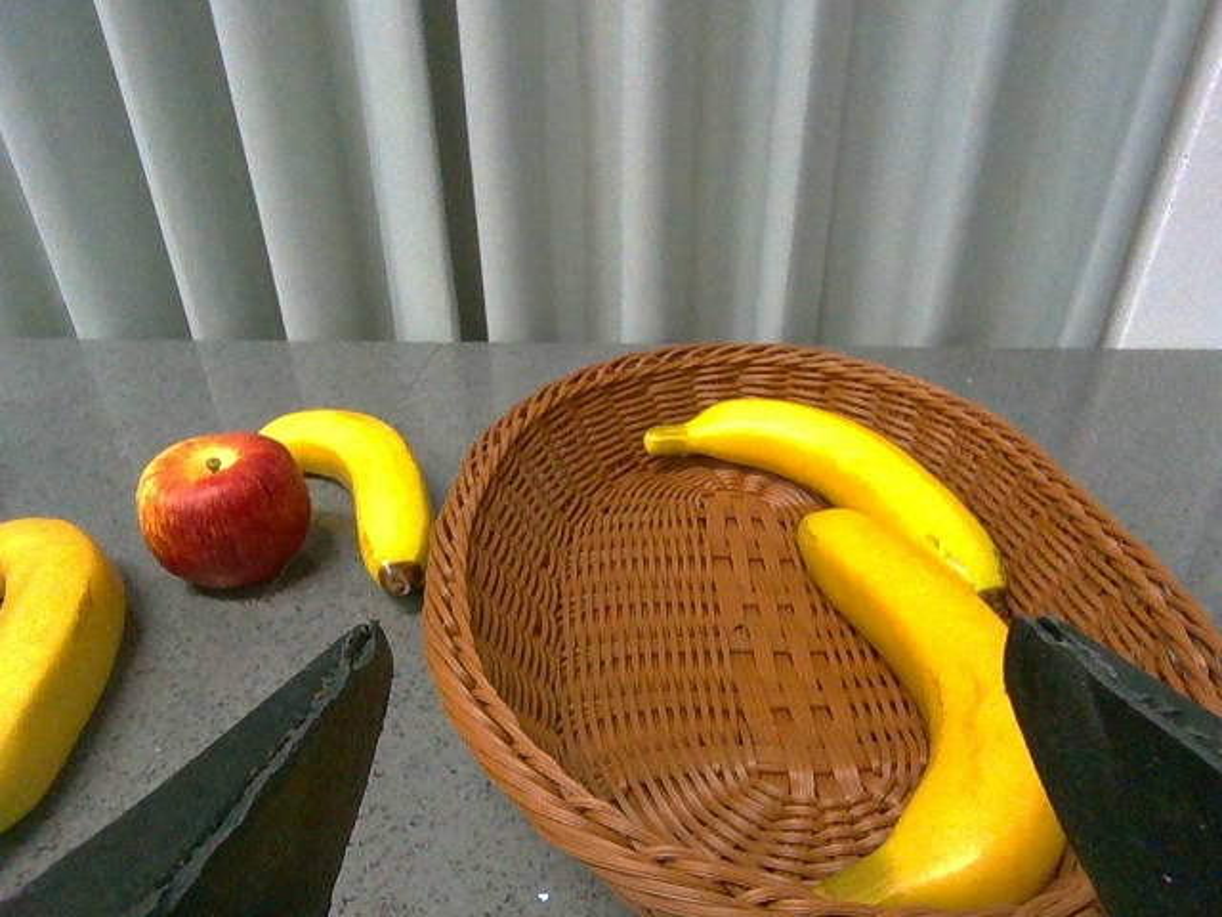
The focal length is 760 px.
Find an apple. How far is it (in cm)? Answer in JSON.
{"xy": [222, 497], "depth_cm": 32.8}
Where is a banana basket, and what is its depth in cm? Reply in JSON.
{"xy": [646, 673], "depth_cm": 29.3}
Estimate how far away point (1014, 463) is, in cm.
33.7
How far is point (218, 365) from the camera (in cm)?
59.9
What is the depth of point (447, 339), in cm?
64.8
